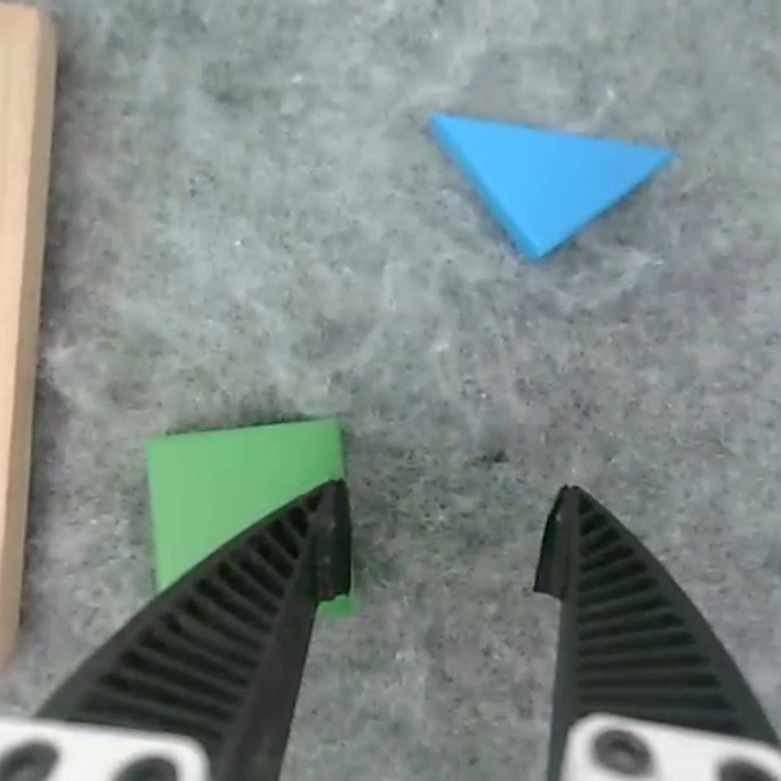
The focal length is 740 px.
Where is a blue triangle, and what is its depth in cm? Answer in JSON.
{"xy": [544, 183], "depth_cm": 14.3}
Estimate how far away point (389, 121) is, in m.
0.150
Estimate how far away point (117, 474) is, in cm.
14.5
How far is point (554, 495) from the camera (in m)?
0.149
